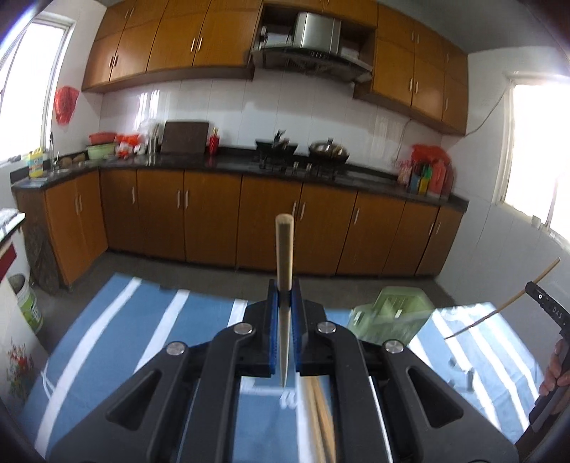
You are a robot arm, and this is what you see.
Query: In terms of distance to the camera, which is greater: the wooden chopstick near (284, 256) or the surface at (433, 333)? Return JSON.
Result: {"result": "surface at (433, 333)"}
